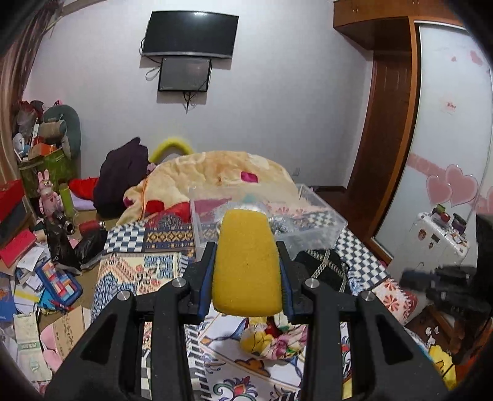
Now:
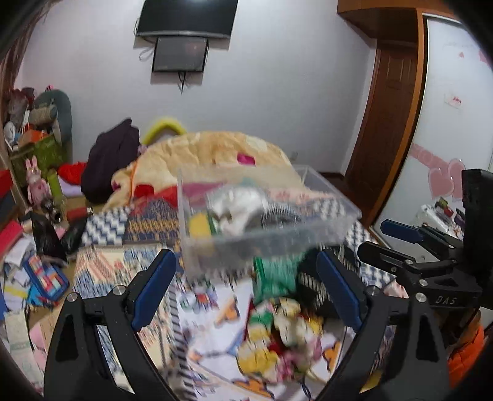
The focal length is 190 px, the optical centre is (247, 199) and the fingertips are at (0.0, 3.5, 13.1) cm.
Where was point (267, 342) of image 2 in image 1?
[264, 326]
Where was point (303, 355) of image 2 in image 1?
[293, 337]
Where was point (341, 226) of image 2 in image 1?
[333, 235]
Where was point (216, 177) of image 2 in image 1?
[221, 195]
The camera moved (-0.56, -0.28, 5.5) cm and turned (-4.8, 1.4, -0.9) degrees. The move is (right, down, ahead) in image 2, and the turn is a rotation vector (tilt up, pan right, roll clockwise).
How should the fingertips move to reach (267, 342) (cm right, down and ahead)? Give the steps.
In image 1: (264, 326)
Lens distortion: too large to triangulate
Depth by eye ≈ 13.9 cm
Right of the camera ≈ 1.9 cm
Down from the camera ≈ 13.3 cm
Offset = (right, down, depth) - fingertips = (1.9, 13.3, 13.9) - (0.0, 3.5, 13.1) = (1.9, 9.8, 0.8) cm
Would the fingertips close on that exact spot? no
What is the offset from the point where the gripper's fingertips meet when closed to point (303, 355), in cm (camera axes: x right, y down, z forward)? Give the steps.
In image 1: (293, 337)
Lens distortion: too large to triangulate
Depth by eye ≈ 12.1 cm
Right of the camera ≈ 5.1 cm
Down from the camera ≈ 14.0 cm
Offset = (right, down, depth) - fingertips = (5.1, 14.0, 12.1) - (0.0, 3.5, 13.1) = (5.1, 10.5, -1.0) cm
Would the fingertips close on that exact spot? no
